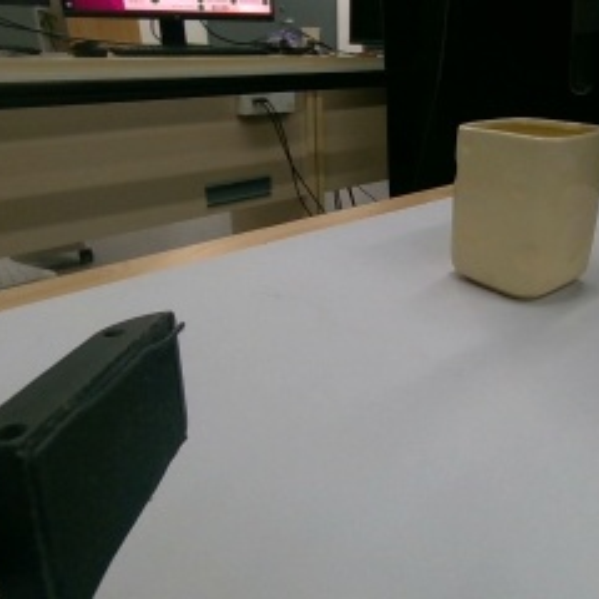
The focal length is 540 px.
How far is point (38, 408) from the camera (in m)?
0.06
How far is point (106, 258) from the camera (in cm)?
197.2
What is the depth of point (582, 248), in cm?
37.1
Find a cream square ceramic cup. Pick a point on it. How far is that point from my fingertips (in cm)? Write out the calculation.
Where the fingertips would meet: pixel (426, 330), depth ≈ 11.2 cm
Cream square ceramic cup: pixel (530, 180), depth ≈ 32.6 cm
Ahead = object depth − fingertip depth = 32.6 − 11.2 = 21.4 cm
Right of the fingertips ≈ 8.3 cm
Down from the fingertips ≈ -7.8 cm
Straight-line distance = √(ahead² + right² + down²) = √(21.4² + 8.3² + (-7.8)²) = 24.2 cm
